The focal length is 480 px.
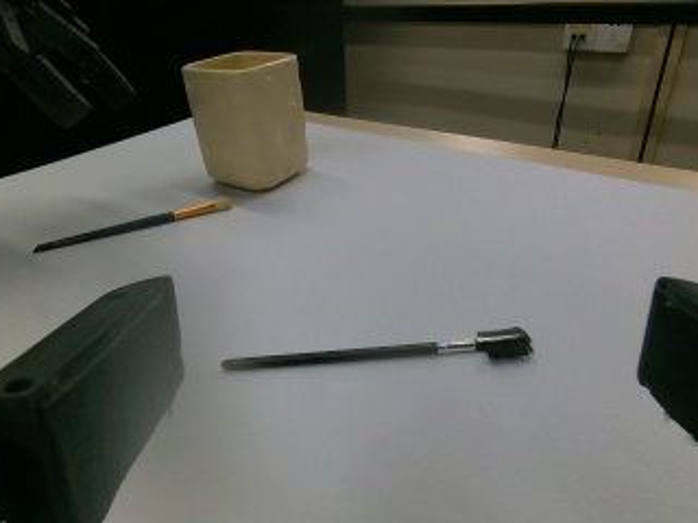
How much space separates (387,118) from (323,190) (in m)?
1.405

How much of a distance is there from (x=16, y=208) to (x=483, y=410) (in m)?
0.471

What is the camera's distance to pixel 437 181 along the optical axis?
435 millimetres

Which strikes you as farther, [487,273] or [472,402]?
[487,273]

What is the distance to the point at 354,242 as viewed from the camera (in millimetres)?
354

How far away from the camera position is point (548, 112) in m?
1.419

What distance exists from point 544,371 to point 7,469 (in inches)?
8.80

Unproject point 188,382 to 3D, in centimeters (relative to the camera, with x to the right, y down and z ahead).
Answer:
(-8.3, 6.3, 24.9)

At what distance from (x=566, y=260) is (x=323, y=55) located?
3.921 ft

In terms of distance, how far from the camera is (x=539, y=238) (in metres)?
0.337

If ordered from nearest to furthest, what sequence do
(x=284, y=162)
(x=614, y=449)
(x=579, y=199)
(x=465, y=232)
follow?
(x=614, y=449)
(x=465, y=232)
(x=579, y=199)
(x=284, y=162)

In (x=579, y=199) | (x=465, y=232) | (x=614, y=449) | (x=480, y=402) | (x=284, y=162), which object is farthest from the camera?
(x=284, y=162)

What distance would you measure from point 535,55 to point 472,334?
4.472 ft

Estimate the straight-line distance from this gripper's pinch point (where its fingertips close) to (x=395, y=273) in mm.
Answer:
205

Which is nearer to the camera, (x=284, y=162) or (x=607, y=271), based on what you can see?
(x=607, y=271)

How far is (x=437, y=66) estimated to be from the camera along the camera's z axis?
154.4 cm

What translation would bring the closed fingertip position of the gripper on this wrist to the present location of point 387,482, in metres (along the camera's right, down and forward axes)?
(0.003, 0.083, 0.079)

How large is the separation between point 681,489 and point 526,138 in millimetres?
1475

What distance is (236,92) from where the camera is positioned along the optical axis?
1.283 feet

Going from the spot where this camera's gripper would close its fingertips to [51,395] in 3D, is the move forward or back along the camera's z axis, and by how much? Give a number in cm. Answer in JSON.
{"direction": "back", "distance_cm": 5.4}

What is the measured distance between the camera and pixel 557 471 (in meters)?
0.186

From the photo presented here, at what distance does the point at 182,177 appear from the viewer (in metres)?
0.499

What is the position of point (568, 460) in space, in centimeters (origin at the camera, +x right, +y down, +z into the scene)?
(9.0, 8.2, 19.0)

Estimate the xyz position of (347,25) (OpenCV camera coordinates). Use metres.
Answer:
(-0.002, -0.831, 1.655)

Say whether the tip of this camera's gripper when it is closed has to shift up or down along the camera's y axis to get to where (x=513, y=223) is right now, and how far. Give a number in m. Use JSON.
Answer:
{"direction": "up", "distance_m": 0.036}

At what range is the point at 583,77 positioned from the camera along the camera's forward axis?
1.315 m
